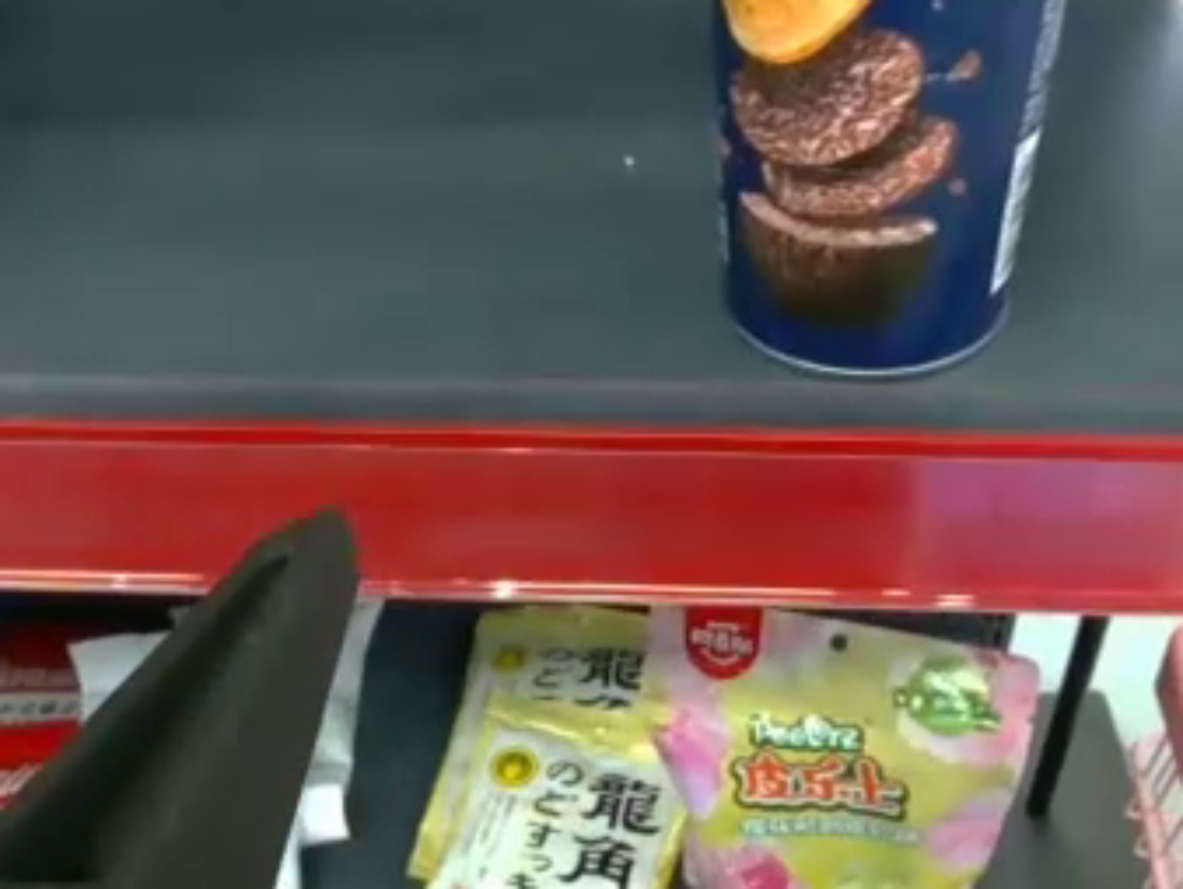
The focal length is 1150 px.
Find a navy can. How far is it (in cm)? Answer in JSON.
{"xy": [883, 50], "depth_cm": 20.6}
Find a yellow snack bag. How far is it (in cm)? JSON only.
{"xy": [841, 733], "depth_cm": 51.9}
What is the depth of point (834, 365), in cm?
25.6
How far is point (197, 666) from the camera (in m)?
0.096
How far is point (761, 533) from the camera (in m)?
0.263
